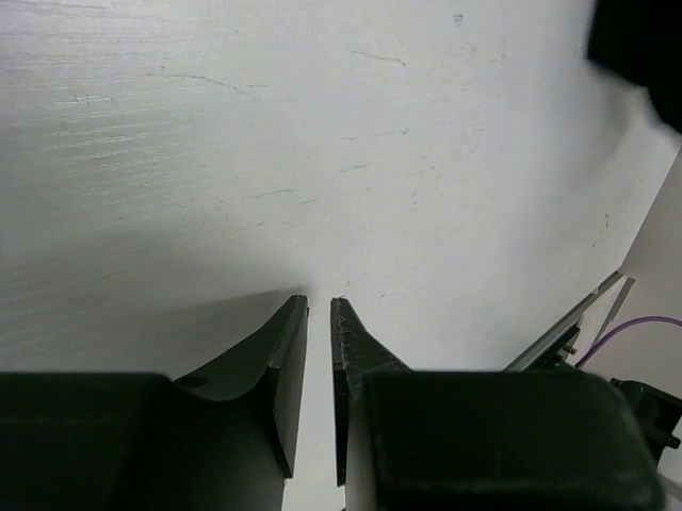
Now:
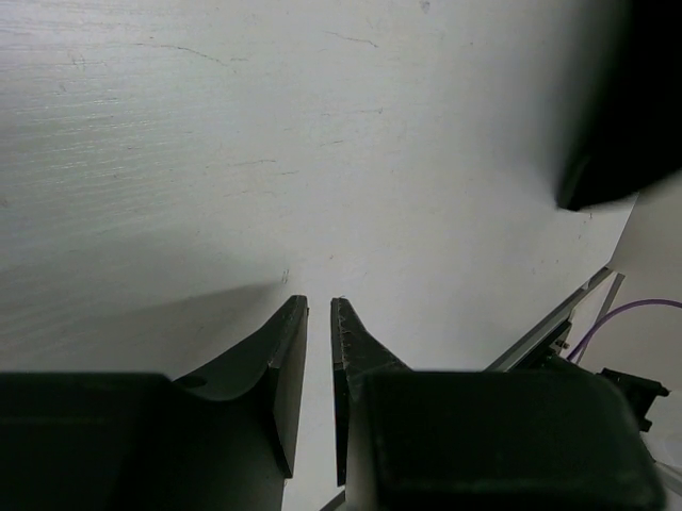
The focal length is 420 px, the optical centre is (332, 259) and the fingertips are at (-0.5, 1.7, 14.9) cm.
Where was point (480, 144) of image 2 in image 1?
[504, 159]
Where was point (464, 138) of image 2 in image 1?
[488, 155]
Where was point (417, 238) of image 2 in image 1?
[434, 254]
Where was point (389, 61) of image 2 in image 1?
[417, 79]
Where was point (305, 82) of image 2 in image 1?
[328, 106]
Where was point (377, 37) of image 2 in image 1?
[406, 55]
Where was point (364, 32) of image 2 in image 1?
[393, 50]
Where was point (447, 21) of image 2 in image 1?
[479, 34]
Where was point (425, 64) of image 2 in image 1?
[454, 80]
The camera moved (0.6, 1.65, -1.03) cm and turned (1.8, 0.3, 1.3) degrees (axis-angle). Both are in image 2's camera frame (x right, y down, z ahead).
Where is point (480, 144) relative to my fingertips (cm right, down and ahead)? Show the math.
Same point in image 1: (504, 159)
Lens distortion: small
Without the rotation = (504, 159) rotated by (-1.8, -0.3, -1.3) degrees = (498, 169)
Shift in y = 169 - 144 = 25 px
Pixels from centre = 169 - 259 = -90 px
Depth = (focal length * move down - pixels from centre * move ahead) / shift = (420 * 1.65 - (-90) * (-1.03)) / 25 = (693 - 92.7) / 25 = 600.3 / 25 = 24.0 cm
Right of the camera = (x - centre x) * depth / focal length = (480 - 332) * 24.0 / 420 = 8.5 cm
Down from the camera = (y - centre y) * depth / focal length = (144 - 259) * 24.0 / 420 = -6.6 cm
From the fingertips = (right, down, depth) - fingertips = (8.5, -6.6, 24.0) - (-0.5, 1.7, 14.9) = (9.0, -8.3, 9.1) cm
Would closing now pinch that exact spot? no
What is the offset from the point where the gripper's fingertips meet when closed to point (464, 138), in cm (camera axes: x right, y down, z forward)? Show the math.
Same point in image 1: (488, 155)
Lens distortion: small
Without the rotation = (488, 155) rotated by (-1.8, -0.3, -1.3) degrees = (482, 166)
Shift in y = 166 - 138 = 28 px
Pixels from centre = 166 - 259 = -93 px
Depth = (focal length * move down - pixels from centre * move ahead) / shift = (420 * 1.65 - (-93) * (-1.03)) / 28 = (693 - 95.79) / 28 = 597.21 / 28 = 21.3 cm
Right of the camera = (x - centre x) * depth / focal length = (464 - 332) * 21.3 / 420 = 6.7 cm
Down from the camera = (y - centre y) * depth / focal length = (138 - 259) * 21.3 / 420 = -6.1 cm
From the fingertips = (right, down, depth) - fingertips = (6.7, -6.1, 21.3) - (-0.5, 1.7, 14.9) = (7.2, -7.8, 6.4) cm
Would closing now pinch that exact spot? no
